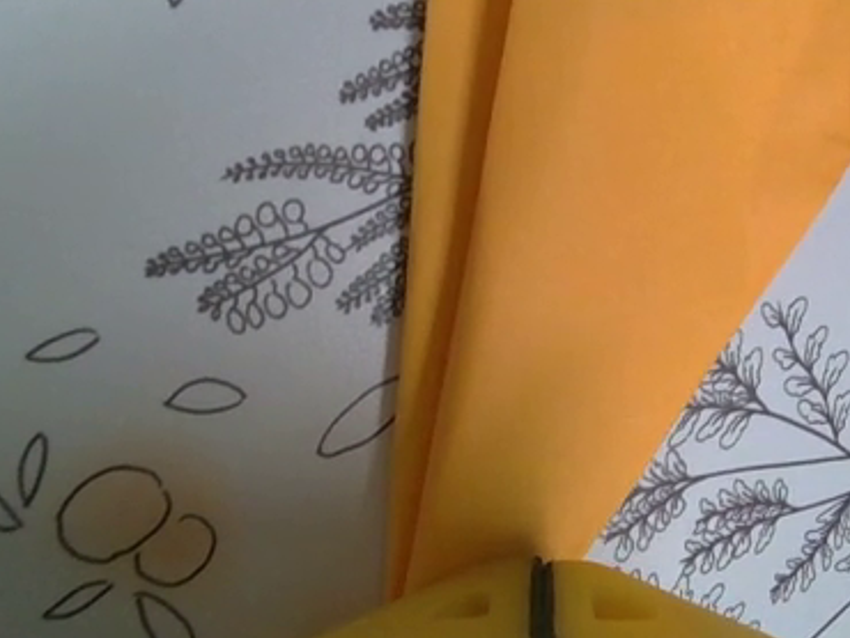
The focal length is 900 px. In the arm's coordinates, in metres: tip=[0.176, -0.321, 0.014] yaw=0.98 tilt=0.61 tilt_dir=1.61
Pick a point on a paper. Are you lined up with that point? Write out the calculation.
Paper: pixel (676, 72)
Where the gripper would land if it went straight down: (527, 596)
Offset right in the image ≈ 0.017 m
Offset up in the image ≈ 0.056 m
Image right, in the arm's axes = (cos(yaw), sin(yaw)) = (cos(0.98), sin(0.98)) = (0.557, 0.830)
Image up, in the arm's axes = (-sin(yaw), cos(yaw)) = (-0.830, 0.557)
Move = offset right · image right + offset up · image up = 0.017 · (0.557, 0.830) + 0.056 · (-0.830, 0.557) = (-0.037, 0.045) m
New position = tip + move = (0.176, -0.321) + (-0.037, 0.045) = (0.139, -0.276) m
Distance to move = √((-0.037)² + 0.045²) = 0.058 m
Lined up (within 0.02 m)? 0.058 ≥ 0.02, so no
